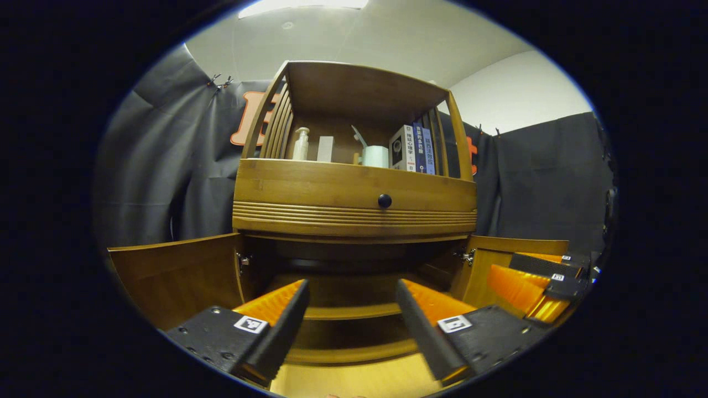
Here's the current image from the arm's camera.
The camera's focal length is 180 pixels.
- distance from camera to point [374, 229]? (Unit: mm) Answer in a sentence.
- In camera coordinates, point [374, 229] has a depth of 293 mm.
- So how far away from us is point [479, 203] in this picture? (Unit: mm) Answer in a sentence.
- The camera is separated from point [479, 203] by 894 mm.
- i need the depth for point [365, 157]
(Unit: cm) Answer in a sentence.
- The range from the camera to point [365, 157] is 49.6 cm.
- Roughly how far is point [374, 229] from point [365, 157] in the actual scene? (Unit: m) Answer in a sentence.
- The actual distance between point [374, 229] and point [365, 157] is close to 0.281 m.
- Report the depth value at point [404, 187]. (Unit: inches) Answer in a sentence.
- The estimated depth of point [404, 187] from the camera is 12.1 in.
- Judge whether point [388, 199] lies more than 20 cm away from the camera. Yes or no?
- yes
